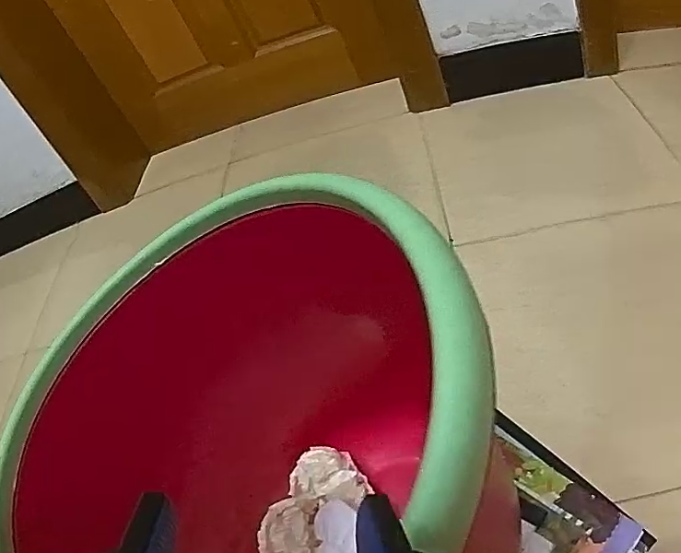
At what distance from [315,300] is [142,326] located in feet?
0.335

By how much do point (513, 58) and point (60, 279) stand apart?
49.74 inches

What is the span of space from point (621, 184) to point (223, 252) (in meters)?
0.911

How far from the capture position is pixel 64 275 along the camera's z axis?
138.2cm

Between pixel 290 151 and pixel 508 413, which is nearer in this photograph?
pixel 508 413

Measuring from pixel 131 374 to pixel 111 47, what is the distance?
136.1 cm

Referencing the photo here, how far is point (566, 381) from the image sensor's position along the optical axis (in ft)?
2.473

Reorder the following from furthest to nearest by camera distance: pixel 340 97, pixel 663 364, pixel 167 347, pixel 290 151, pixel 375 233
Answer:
1. pixel 340 97
2. pixel 290 151
3. pixel 663 364
4. pixel 167 347
5. pixel 375 233

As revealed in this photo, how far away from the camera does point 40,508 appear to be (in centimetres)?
24.6

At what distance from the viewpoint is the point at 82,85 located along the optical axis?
1379mm

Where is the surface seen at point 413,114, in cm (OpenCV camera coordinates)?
(18.0, -39.1, 132.5)

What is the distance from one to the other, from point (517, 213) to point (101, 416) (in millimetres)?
863

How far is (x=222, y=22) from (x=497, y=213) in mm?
866

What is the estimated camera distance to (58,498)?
26.0cm

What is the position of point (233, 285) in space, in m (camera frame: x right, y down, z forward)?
(-0.061, 0.005, 0.321)

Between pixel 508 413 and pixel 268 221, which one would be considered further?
pixel 508 413

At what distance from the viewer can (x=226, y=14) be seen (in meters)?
1.341

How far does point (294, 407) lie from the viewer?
1.298 feet

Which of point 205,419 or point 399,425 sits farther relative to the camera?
point 399,425

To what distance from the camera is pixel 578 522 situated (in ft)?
1.190

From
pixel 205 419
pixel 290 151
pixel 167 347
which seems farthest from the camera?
pixel 290 151

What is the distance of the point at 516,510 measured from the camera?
0.345 metres

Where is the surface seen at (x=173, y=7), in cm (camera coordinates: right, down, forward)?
(-40.5, -71.6, 131.9)
